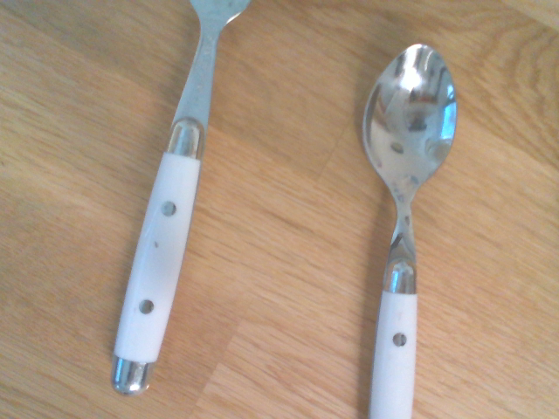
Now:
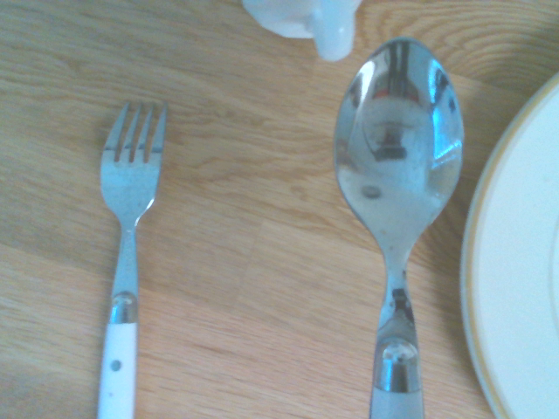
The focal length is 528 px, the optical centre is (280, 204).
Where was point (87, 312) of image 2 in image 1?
[131, 140]
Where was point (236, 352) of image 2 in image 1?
[312, 229]
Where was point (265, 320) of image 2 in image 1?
[356, 198]
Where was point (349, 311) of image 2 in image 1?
[461, 208]
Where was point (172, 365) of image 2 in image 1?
[229, 229]
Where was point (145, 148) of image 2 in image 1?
out of view
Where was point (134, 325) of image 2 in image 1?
[197, 162]
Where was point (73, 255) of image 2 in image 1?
[125, 61]
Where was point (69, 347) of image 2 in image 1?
[99, 180]
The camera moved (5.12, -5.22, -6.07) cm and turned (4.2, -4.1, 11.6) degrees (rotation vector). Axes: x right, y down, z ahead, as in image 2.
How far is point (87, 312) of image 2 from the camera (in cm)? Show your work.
Same point in image 1: (131, 140)
Lens distortion: small
With the camera's turn undone = (131, 140) rotated by (-4.2, 4.1, -11.6) degrees = (166, 206)
Shift in y = 206 − 312 = -106 px
Pixels from centre = 206 − 204 = 2 px
Depth = (focal length × move down − pixels from centre × move ahead) / shift = (528 × (-5.22) − 2 × (-6.07)) / (-106) = (-2756.16 − (-12.14)) / (-106) = -2744.02 / (-106) = 25.9 cm
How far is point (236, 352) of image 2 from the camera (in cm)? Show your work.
Same point in image 1: (312, 229)
Lens distortion: small
With the camera's turn undone = (312, 229) rotated by (-4.2, 4.1, -11.6) degrees = (359, 257)
Shift in x = 359 − 236 = 123 px
Pixels from centre = 359 − 280 = 79 px
Depth = (focal length × move right − pixels from centre × move ahead) / shift = (528 × 5.12 − 79 × (-6.07)) / 123 = (2703.36 − (-479.53)) / 123 = 3182.89 / 123 = 25.9 cm
